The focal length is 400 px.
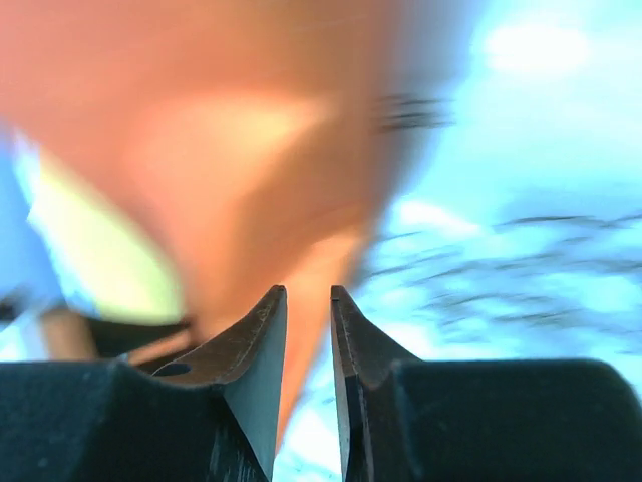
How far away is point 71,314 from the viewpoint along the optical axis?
247 mm

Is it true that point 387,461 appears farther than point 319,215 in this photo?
No

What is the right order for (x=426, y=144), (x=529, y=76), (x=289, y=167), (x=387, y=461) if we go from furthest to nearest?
1. (x=289, y=167)
2. (x=426, y=144)
3. (x=529, y=76)
4. (x=387, y=461)

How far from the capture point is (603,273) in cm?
14.1

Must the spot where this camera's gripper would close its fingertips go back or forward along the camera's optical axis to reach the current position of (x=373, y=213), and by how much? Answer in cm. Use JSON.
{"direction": "forward", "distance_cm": 4.3}

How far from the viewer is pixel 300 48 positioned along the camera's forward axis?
0.18 metres

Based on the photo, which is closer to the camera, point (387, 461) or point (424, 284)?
point (387, 461)

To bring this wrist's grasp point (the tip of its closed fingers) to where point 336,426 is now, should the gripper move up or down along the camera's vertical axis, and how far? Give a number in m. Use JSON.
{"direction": "down", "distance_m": 0.112}

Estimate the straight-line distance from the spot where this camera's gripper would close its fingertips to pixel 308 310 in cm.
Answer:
10.2

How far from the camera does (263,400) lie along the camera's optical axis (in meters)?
0.09

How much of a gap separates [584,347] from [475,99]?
10.6cm

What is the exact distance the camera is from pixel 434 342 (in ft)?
0.65

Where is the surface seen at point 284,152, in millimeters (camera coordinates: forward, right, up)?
(210, -21, 48)

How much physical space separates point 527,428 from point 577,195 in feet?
0.44

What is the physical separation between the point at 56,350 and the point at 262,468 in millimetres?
165

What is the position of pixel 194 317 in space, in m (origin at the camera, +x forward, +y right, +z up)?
(0.346, -0.114, -0.066)

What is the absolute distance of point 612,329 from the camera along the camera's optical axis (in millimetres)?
146

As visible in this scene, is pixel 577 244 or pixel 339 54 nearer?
pixel 577 244

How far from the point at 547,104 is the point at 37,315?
0.24 metres

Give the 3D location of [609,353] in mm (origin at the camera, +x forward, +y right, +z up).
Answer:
(150, 110, -43)

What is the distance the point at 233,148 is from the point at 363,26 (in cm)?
10.4

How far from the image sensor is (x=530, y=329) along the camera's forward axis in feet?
0.55

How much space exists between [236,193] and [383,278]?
10.7cm

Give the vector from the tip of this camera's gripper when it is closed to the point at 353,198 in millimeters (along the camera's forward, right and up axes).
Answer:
(47, 21, 42)

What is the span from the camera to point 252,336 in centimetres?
9.4

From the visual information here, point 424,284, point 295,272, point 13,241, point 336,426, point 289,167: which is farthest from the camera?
point 13,241

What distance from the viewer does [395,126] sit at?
0.17 meters
